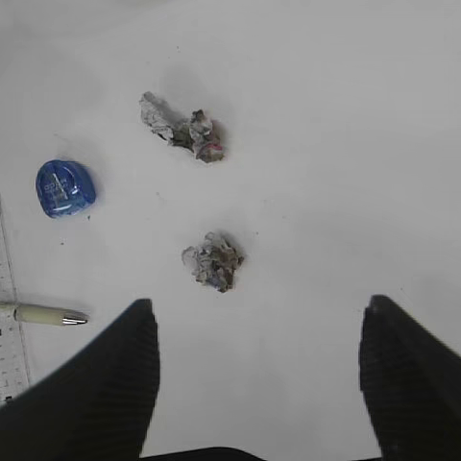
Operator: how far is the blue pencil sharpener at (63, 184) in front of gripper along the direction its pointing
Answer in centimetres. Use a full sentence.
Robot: Measured along the approach axis, the fingertips are short of the blue pencil sharpener at (63, 184) by 22.3 centimetres.
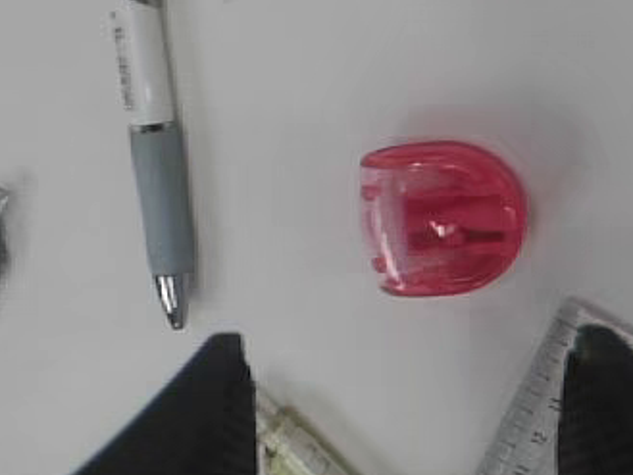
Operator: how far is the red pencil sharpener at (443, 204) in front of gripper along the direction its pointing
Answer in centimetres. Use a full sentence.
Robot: Measured along the approach axis, the fingertips are short of the red pencil sharpener at (443, 204) by 10.1 centimetres.
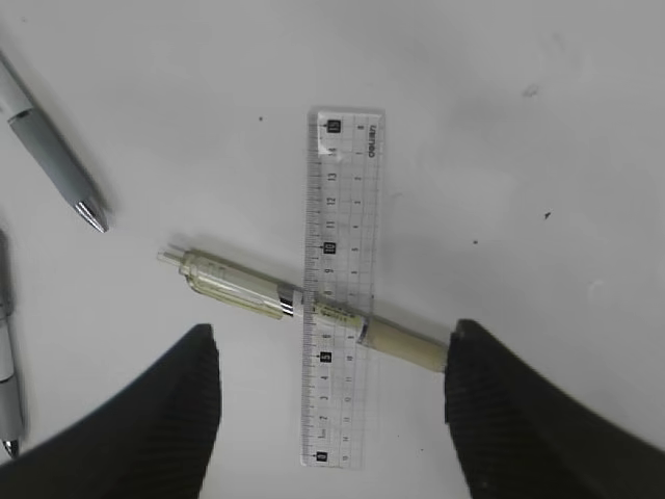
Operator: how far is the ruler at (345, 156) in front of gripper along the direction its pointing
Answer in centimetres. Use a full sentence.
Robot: Measured along the approach axis, the fingertips are short of the ruler at (345, 156) by 9.9 centimetres.
